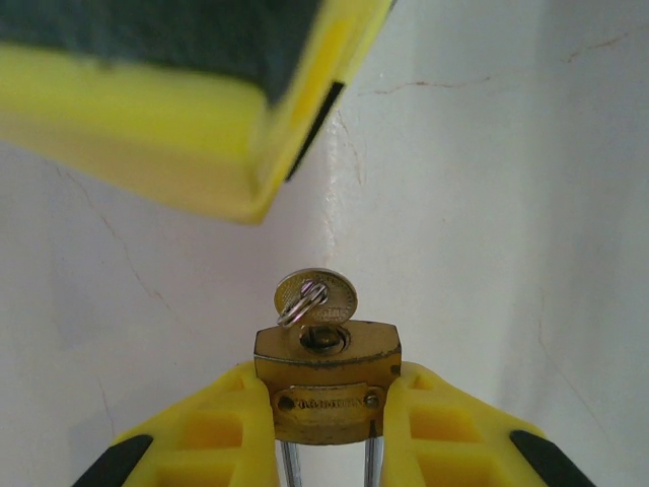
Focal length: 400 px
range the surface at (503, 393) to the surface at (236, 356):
13 centimetres
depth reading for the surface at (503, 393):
15 centimetres
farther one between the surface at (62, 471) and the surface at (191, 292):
the surface at (62, 471)
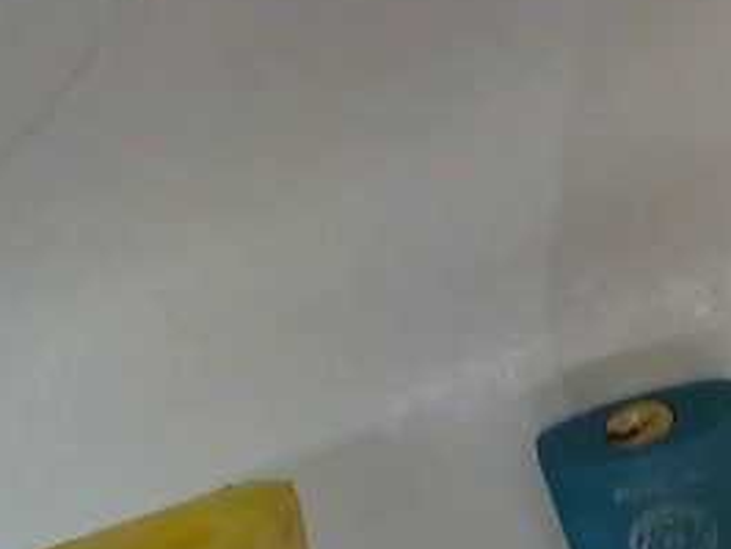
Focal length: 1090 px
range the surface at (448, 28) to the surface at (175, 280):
4 centimetres
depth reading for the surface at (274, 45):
11 centimetres
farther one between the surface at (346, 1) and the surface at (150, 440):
the surface at (150, 440)
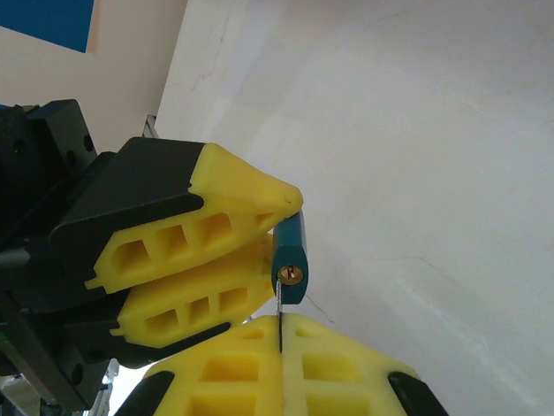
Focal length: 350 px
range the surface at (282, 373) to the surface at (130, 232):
5 centimetres
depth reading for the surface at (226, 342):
7 centimetres
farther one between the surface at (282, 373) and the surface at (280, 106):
the surface at (280, 106)
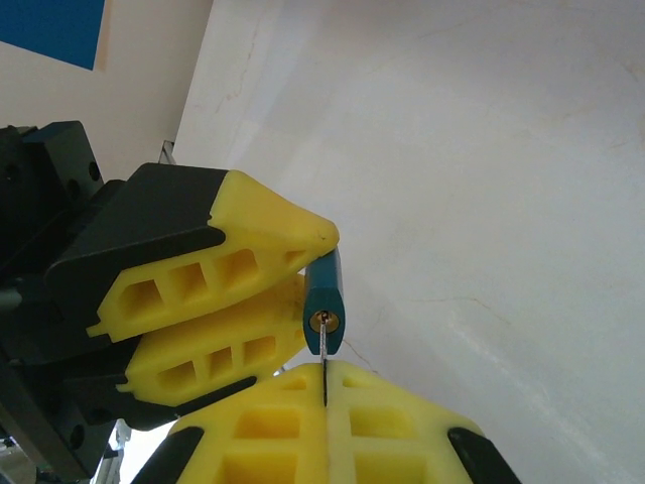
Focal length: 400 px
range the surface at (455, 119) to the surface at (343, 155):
9 centimetres
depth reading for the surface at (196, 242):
9 centimetres
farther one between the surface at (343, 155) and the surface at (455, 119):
the surface at (343, 155)
